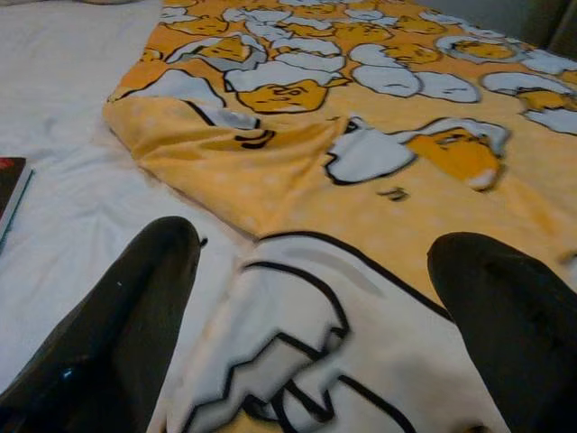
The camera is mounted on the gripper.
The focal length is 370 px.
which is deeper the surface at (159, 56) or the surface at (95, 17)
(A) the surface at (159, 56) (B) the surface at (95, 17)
B

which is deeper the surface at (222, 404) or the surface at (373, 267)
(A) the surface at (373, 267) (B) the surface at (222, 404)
A

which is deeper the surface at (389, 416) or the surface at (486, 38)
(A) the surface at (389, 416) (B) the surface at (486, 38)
B

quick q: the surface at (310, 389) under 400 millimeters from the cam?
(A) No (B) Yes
B

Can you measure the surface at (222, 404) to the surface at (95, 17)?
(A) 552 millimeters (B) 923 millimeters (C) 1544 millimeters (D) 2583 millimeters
B

